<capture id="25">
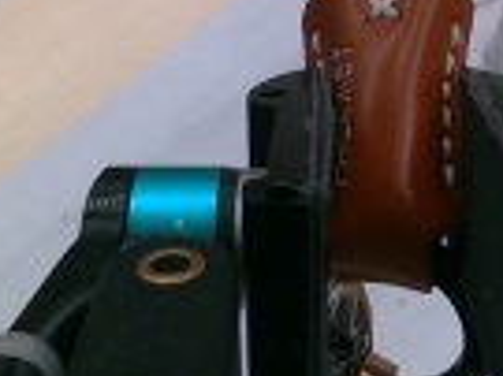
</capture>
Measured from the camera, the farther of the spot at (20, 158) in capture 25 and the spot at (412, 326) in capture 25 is the spot at (20, 158) in capture 25.
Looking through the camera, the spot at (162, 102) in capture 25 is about 32.2 centimeters away.
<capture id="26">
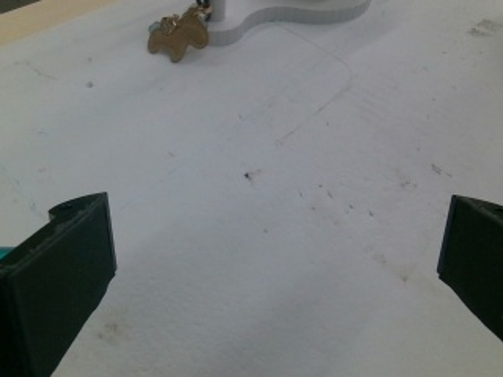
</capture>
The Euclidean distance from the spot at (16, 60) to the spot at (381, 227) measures 32.2 centimeters.
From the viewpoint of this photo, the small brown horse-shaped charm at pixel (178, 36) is 29.7 centimeters away.
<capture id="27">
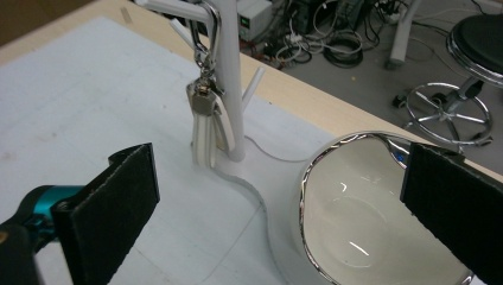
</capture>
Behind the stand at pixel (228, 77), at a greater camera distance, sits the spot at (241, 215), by 7.4 centimeters.
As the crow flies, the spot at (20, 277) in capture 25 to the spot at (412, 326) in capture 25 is 14.0 centimeters.
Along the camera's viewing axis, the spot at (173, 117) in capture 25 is 32.0 centimeters out.
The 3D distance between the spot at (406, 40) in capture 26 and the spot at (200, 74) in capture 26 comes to 22.3 centimeters.
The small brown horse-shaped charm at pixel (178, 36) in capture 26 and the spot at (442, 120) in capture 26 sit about 23.9 centimeters from each other.
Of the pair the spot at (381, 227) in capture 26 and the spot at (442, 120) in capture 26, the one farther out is the spot at (442, 120) in capture 26.
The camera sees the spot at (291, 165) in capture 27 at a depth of 29.5 centimeters.
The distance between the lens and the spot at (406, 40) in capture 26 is 36.0 centimeters.
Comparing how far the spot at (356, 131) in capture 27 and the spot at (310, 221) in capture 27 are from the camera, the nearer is the spot at (310, 221) in capture 27.
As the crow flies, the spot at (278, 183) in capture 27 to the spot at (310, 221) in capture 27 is 6.6 centimeters.
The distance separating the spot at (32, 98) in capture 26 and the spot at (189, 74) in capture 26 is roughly 12.6 centimeters.
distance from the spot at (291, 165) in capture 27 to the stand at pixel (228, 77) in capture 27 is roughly 13.7 centimeters
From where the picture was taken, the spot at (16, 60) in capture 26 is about 28.4 centimeters away.
